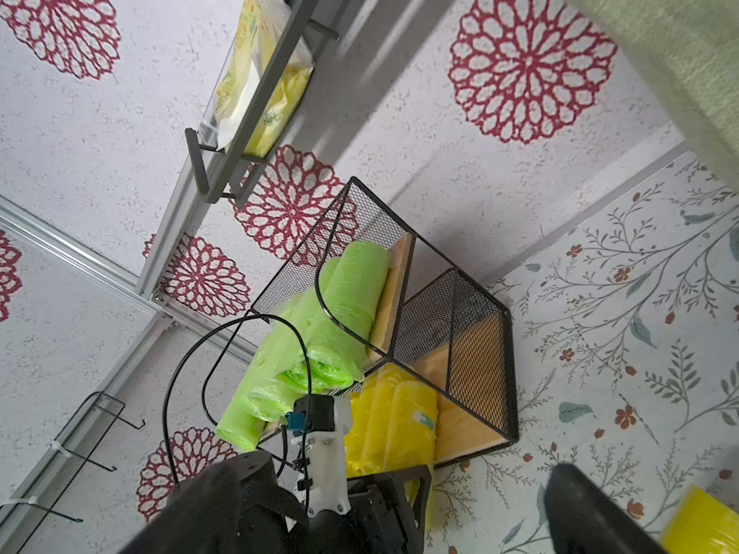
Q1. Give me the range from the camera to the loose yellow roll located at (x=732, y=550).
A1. 17.3cm.

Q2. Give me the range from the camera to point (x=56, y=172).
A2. 66.1cm.

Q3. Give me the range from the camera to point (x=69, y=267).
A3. 76.4cm.

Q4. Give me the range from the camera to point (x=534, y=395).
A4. 37.6cm.

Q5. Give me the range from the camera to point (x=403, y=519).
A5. 30.7cm.

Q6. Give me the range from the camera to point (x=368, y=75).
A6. 45.4cm.

